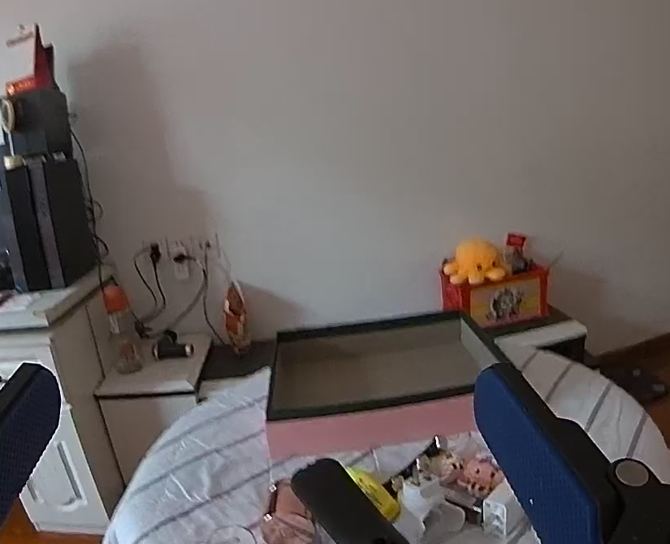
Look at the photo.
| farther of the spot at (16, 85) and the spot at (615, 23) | the spot at (615, 23) |
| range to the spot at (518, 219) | 1.68 m |
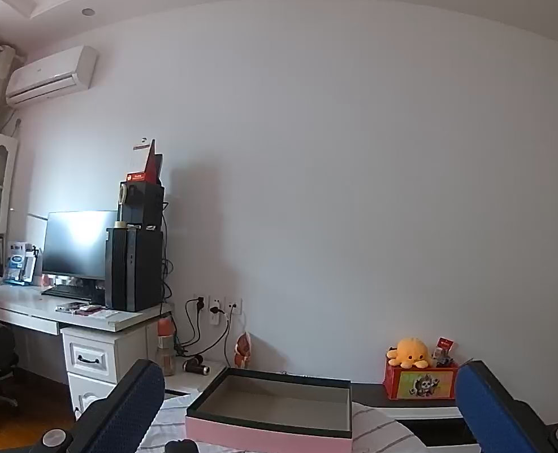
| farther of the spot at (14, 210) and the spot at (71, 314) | the spot at (14, 210) |
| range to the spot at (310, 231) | 1.65 m |
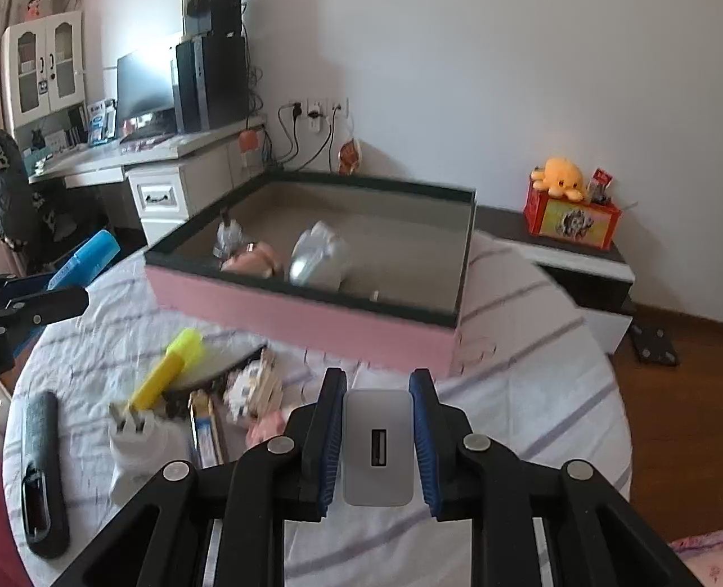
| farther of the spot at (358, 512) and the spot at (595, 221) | the spot at (595, 221) |
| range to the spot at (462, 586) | 0.12 m |
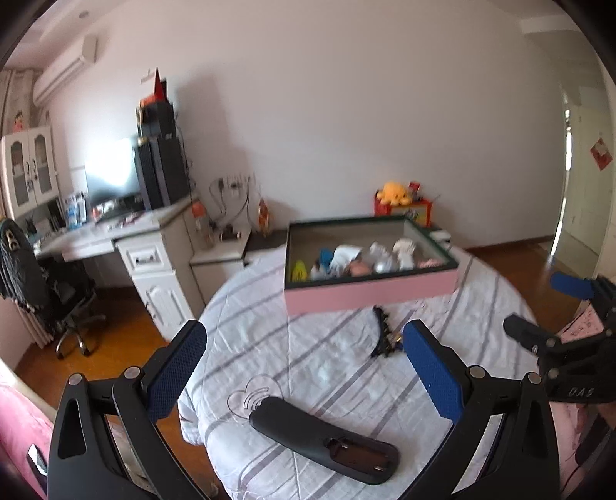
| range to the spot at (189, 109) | 1.11 m |
